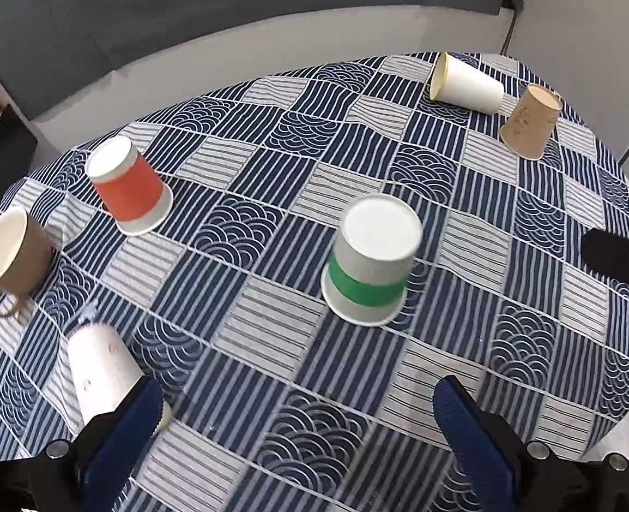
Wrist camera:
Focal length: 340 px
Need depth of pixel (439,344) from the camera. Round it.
roughly 26 centimeters

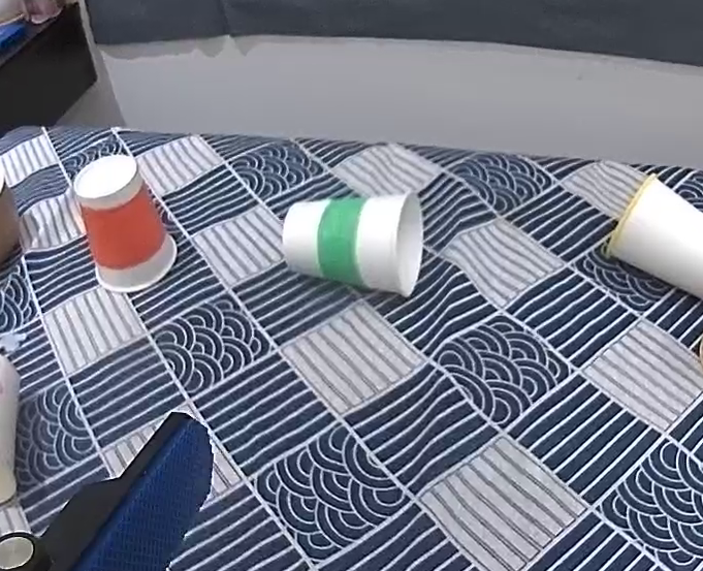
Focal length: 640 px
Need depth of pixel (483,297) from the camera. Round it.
roughly 47 centimeters

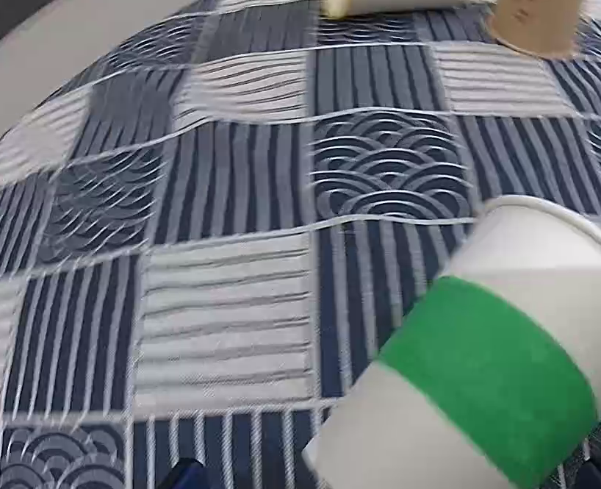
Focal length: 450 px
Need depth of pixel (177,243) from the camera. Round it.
roughly 20 centimeters

